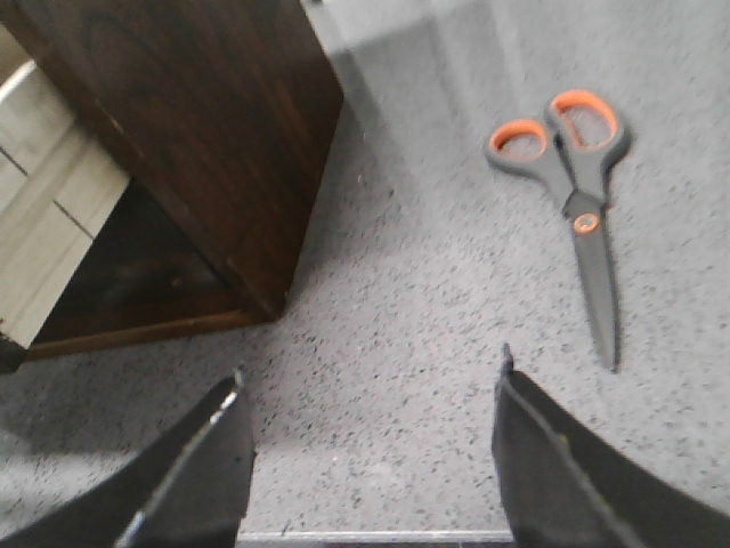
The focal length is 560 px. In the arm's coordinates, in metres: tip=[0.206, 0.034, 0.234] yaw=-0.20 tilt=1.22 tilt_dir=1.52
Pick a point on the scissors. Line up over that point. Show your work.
Scissors: pixel (572, 166)
Spot straight below the gripper: below the picture
Gap right in the picture ≈ 0.081 m
Gap up in the picture ≈ 0.196 m
Picture right, in the arm's axes = (cos(yaw), sin(yaw)) = (cos(-0.20), sin(-0.20)) = (0.980, -0.199)
Picture up, in the arm's axes = (-sin(yaw), cos(yaw)) = (0.199, 0.980)
Move = gap right × picture right + gap up × picture up = 0.081 × (0.980, -0.199) + 0.196 × (0.199, 0.980) = (0.118, 0.176) m
Target = tip + move = (0.206, 0.034) + (0.118, 0.176) = (0.324, 0.210) m
Length of the move = √(0.118² + 0.176²) = 0.212 m
Lined up already (within 0.02 m)? 0.212 ≥ 0.02, so no
